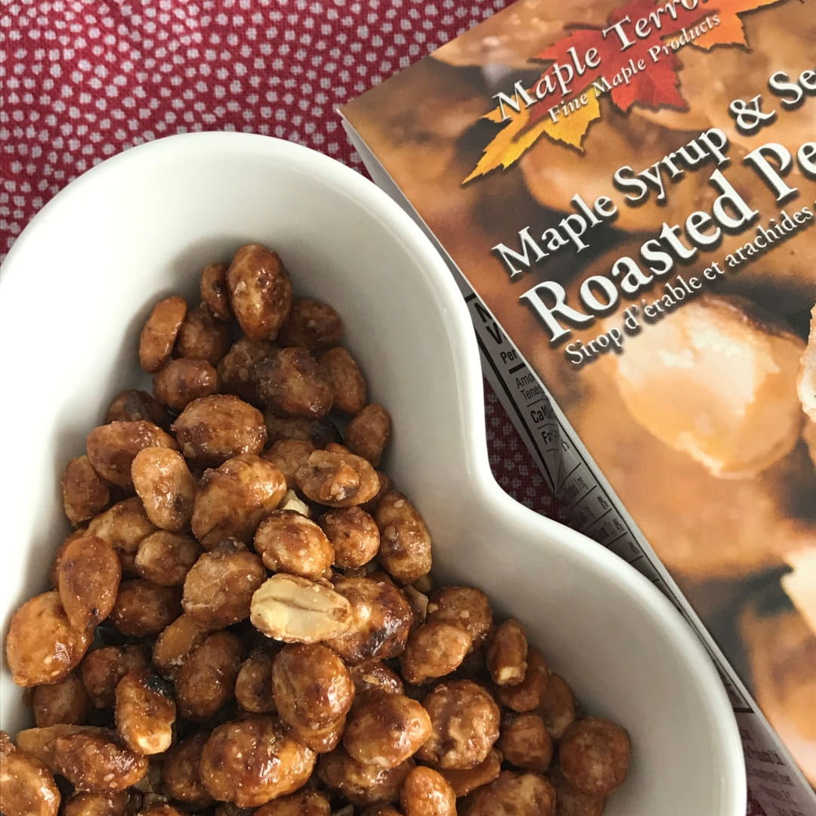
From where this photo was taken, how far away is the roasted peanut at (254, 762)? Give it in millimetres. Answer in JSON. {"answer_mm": 201}
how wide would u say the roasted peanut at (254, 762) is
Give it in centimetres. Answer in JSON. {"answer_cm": 1.3}
